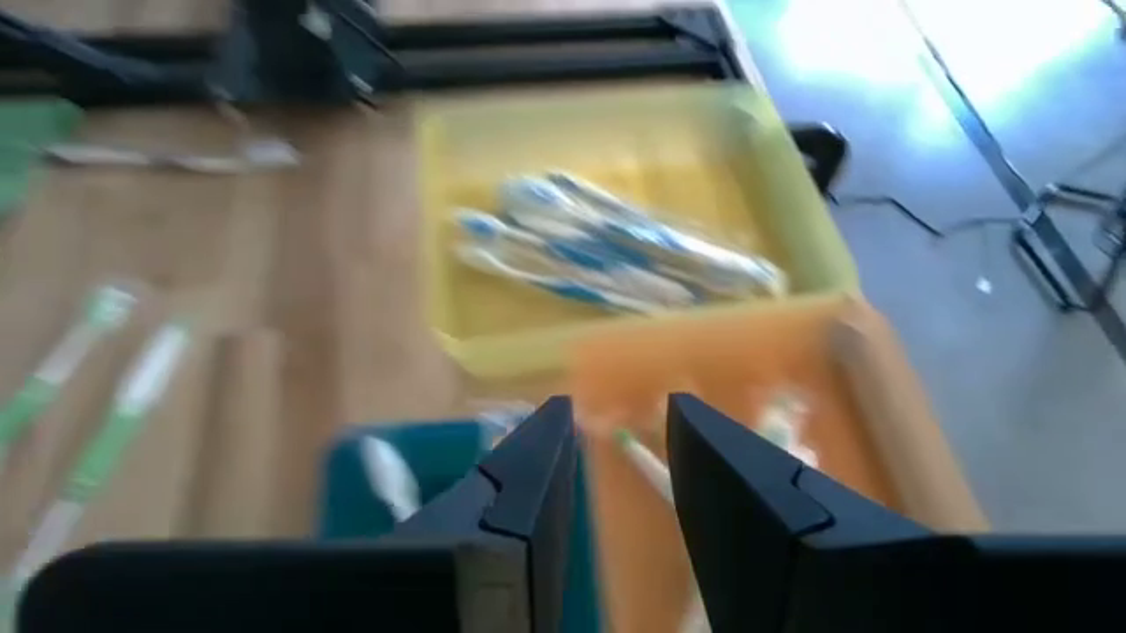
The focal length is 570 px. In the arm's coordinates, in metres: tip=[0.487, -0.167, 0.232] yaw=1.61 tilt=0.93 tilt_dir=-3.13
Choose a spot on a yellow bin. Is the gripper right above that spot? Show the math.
Yellow bin: pixel (801, 229)
Where the gripper would land: (579, 566)
Offset right in the picture ≈ 0.154 m
Offset up in the picture ≈ 0.219 m
Picture right, in the arm's axes = (cos(yaw), sin(yaw)) = (cos(1.61), sin(1.61)) = (-0.039, 0.999)
Picture up, in the arm's axes = (-sin(yaw), cos(yaw)) = (-0.999, -0.039)
Move = offset right · picture right + offset up · picture up = 0.154 · (-0.039, 0.999) + 0.219 · (-0.999, -0.039) = (-0.225, 0.145) m
New position = tip + move = (0.487, -0.167) + (-0.225, 0.145) = (0.262, -0.022) m
Length of the move = √((-0.225)² + 0.145²) = 0.268 m
Lined up (within 0.02 m)? 0.268 ≥ 0.02, so no
